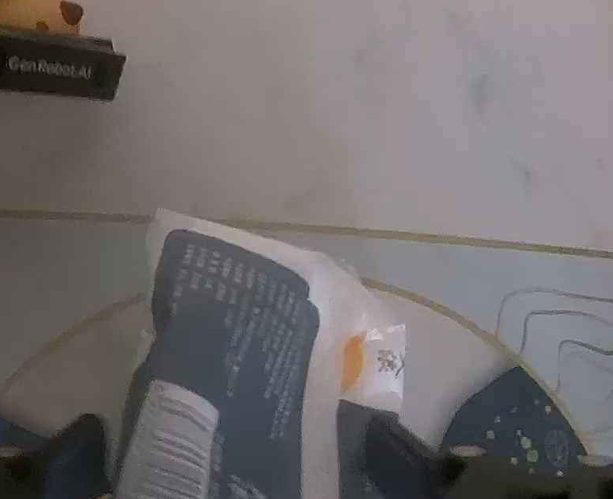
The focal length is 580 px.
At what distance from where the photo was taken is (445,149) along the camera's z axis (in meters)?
0.266

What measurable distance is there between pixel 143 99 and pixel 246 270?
143 millimetres

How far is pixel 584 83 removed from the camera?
1.027 feet

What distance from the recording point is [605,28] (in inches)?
13.94

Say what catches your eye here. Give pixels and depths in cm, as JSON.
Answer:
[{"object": "packet", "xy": [229, 380], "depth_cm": 13.6}, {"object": "round blue-patterned mat", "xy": [530, 427], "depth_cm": 19.9}]

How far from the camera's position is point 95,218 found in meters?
0.225

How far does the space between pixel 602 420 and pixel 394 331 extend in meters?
0.095

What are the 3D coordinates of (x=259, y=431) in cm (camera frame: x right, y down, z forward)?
(-1.1, 4.4, 13.8)

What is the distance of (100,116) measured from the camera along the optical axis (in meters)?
0.255

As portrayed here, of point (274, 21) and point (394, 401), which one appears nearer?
point (394, 401)

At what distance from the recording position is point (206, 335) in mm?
138

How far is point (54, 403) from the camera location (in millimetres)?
183

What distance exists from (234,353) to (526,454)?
119 mm

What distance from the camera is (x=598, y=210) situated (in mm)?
260

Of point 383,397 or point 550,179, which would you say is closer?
point 383,397

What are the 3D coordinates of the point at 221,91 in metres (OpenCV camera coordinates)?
(-0.039, -0.074, 0.271)

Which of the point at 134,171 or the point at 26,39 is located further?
the point at 134,171

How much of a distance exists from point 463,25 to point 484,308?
0.186 meters
